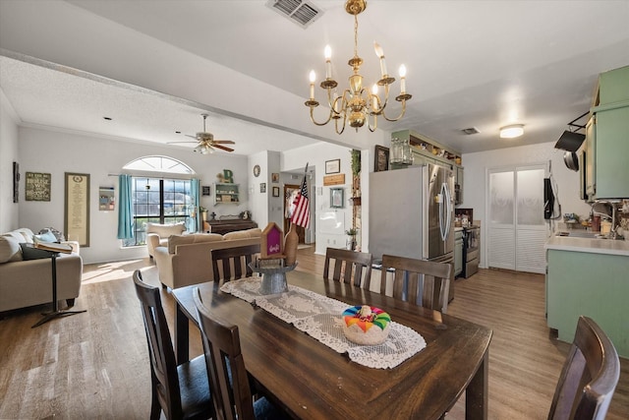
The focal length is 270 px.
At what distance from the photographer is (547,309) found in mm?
2654

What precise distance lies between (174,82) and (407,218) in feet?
9.51

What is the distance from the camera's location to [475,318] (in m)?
3.09

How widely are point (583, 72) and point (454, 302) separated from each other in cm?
278

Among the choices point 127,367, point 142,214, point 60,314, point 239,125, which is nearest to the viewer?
point 127,367

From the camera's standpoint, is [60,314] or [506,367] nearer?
[506,367]

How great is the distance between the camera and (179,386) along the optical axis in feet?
3.92

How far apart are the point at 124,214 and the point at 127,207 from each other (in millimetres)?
185

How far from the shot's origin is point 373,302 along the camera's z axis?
151 cm

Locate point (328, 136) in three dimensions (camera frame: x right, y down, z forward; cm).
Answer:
(18, -95, 348)

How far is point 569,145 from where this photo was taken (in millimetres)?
3494

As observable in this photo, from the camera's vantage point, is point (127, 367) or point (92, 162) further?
point (92, 162)

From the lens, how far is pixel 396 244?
3625mm

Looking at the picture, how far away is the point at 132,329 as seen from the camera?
2.78 metres

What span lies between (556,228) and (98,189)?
29.8 feet

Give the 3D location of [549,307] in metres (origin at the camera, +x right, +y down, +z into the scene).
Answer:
(2.28, 0.94, 2.62)

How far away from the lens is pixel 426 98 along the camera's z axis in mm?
3107

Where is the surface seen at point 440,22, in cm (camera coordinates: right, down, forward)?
(87, -129, 185)

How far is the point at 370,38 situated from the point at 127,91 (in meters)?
3.26

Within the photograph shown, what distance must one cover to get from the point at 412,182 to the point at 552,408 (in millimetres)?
2867

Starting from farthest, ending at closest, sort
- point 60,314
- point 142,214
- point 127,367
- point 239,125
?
1. point 142,214
2. point 239,125
3. point 60,314
4. point 127,367

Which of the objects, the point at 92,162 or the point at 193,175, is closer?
the point at 92,162

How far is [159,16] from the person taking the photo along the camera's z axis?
1790mm
